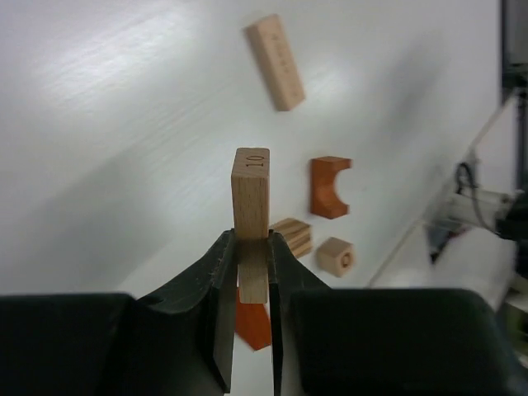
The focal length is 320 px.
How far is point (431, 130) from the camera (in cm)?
49.4
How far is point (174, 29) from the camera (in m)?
0.22
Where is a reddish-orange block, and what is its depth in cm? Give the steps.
Pixel: (327, 205)
Opposite edges: (330, 219), (331, 157)
Span in pixels = sqrt((331 - 330)^2 + (219 - 157)^2) = 62 px
Physical span: about 6.3 cm
Distance from the camera = focal length * physical span / span in pixels = 320 * 6.3 / 62 = 32.5 cm
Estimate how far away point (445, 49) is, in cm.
46.9
